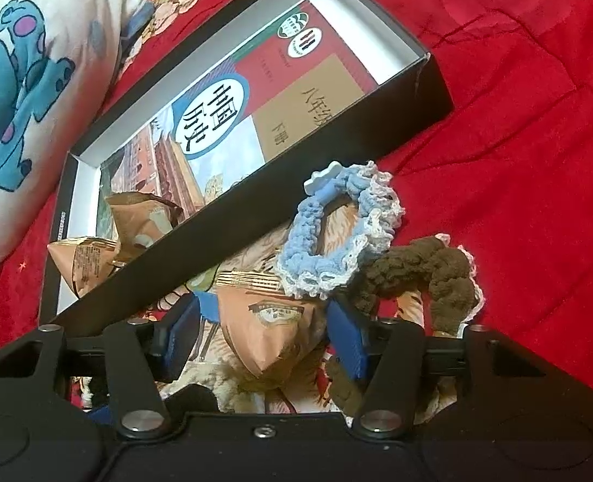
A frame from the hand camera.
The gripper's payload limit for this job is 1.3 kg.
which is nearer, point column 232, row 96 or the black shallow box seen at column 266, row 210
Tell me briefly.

It looks like the black shallow box seen at column 266, row 210 is nearer.

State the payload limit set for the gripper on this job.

The gripper's payload limit is 1.3 kg.

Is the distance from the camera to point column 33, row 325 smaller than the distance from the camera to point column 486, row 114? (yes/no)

No

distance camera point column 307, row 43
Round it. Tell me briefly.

I'd estimate 28cm.

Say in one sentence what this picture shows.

A gripper is at a copper-coloured packet beside two scrunchies, with an open black box holding a book and more packets behind it on red fabric.

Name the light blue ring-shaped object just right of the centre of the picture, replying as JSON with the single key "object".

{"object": "light blue scrunchie with white lace trim"}

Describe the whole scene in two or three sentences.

A shallow black box with a white interior sits on red quilted fabric, holding a book with Chinese writing on its cover and two shiny copper-coloured packets. In front of it, a black gripper with blue pads is positioned around another copper-coloured packet, next to a light blue scrunchie and a brown one, both with white lace trim. Part of a white cushion with a blue cartoon character shows at the upper left.

